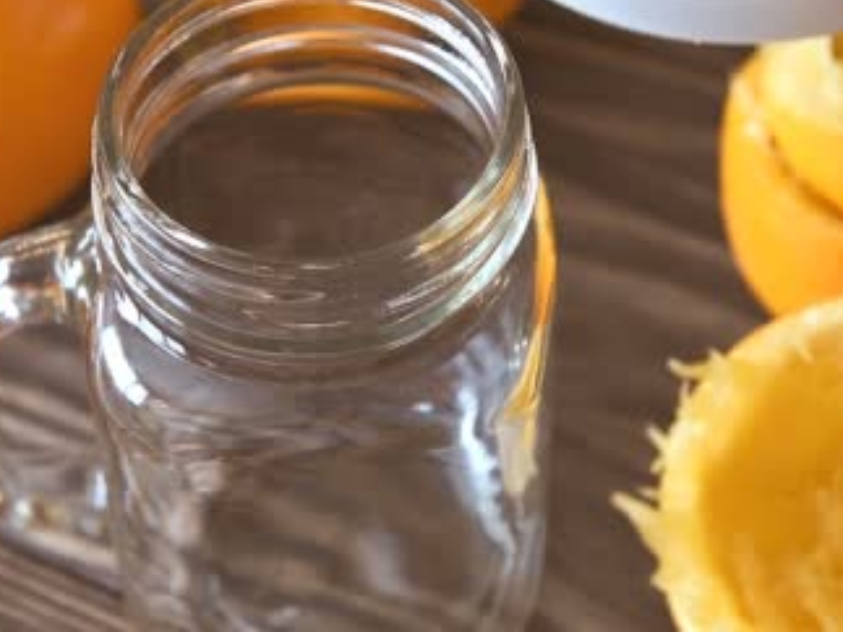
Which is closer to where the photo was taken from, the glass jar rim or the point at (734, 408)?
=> glass jar rim
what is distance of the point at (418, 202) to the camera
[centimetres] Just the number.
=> 59.8
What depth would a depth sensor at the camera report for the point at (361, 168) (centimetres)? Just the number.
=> 60.5
